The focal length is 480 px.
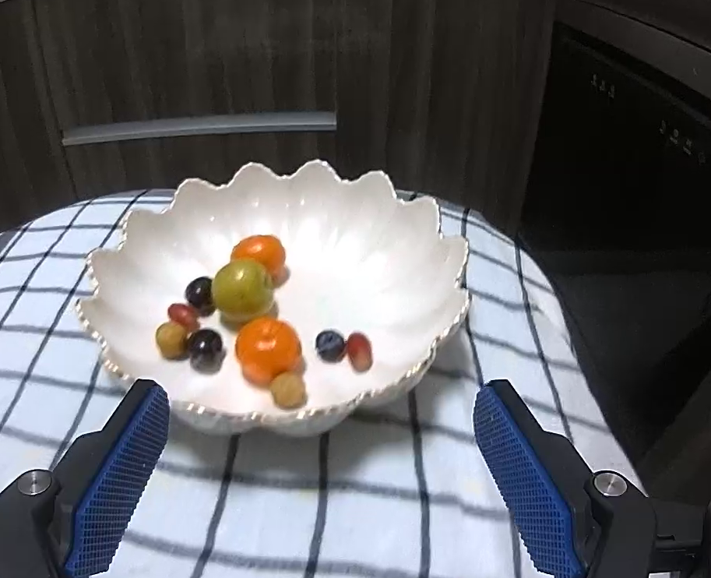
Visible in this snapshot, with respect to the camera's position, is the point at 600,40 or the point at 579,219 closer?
the point at 600,40

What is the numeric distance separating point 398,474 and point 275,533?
0.268ft

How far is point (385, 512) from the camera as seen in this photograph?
259 millimetres

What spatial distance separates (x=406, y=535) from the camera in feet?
0.811

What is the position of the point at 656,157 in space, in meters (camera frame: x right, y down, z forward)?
(0.393, -0.159, 0.515)

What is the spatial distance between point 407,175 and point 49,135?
2.553 feet

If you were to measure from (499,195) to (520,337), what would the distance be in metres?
0.722

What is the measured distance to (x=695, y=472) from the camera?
0.431 meters

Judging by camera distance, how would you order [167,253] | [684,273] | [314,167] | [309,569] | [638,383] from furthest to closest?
[638,383] > [684,273] > [314,167] > [167,253] > [309,569]

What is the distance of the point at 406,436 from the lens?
300 millimetres

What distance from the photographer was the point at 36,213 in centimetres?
95.5

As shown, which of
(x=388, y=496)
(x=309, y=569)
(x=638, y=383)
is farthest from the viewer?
(x=638, y=383)

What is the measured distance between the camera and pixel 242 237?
436 mm

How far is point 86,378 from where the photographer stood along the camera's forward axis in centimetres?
32.1

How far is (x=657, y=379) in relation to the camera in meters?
0.547

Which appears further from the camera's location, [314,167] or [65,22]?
[65,22]

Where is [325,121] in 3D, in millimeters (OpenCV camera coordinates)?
(-56, -319, 880)

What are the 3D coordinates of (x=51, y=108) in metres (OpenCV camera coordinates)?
(-0.626, -0.365, 0.797)

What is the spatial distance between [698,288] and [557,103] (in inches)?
18.38

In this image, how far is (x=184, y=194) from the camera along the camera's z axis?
414 millimetres

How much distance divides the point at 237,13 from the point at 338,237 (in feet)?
1.839

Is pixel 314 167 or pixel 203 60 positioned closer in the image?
pixel 314 167

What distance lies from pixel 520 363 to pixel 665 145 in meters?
0.381
